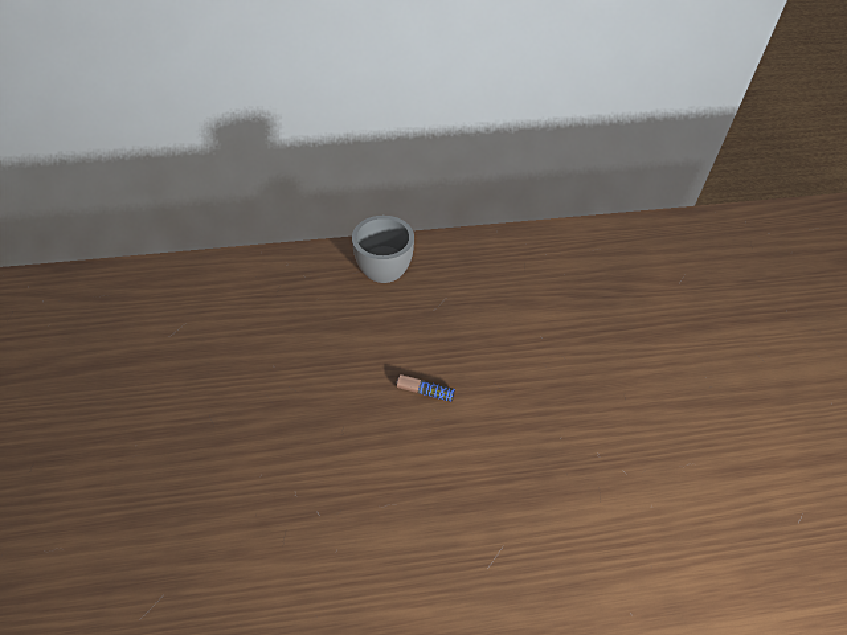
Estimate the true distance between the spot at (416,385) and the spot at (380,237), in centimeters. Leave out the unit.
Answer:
15
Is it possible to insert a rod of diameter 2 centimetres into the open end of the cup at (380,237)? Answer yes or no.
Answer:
Yes
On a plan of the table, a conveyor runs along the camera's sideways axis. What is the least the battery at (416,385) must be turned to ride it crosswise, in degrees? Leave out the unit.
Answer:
75
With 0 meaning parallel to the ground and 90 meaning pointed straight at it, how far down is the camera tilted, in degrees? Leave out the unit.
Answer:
51
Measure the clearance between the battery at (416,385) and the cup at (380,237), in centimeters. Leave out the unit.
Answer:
10
